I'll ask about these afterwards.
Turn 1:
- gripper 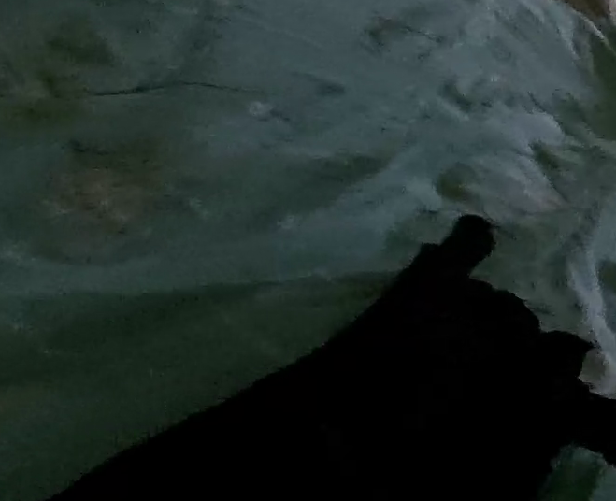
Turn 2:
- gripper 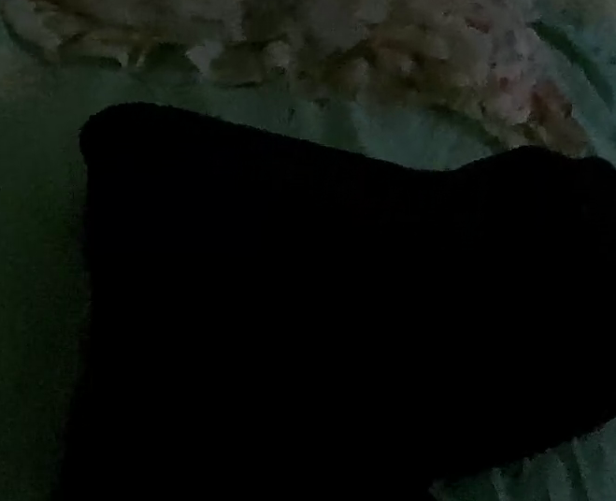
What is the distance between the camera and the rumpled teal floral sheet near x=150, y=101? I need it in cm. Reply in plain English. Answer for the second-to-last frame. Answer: 27.9 centimeters, roughly.
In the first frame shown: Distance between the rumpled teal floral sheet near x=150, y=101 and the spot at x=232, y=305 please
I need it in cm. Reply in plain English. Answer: Approximately 12.4 centimeters.
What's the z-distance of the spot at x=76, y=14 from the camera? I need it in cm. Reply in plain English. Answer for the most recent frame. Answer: Roughly 34.9 centimeters.
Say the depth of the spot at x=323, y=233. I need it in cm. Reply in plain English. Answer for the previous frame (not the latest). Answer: I'd estimate 25.6 centimeters.
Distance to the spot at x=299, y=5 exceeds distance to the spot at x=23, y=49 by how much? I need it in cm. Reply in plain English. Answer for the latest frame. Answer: 6.4 centimeters more distance.
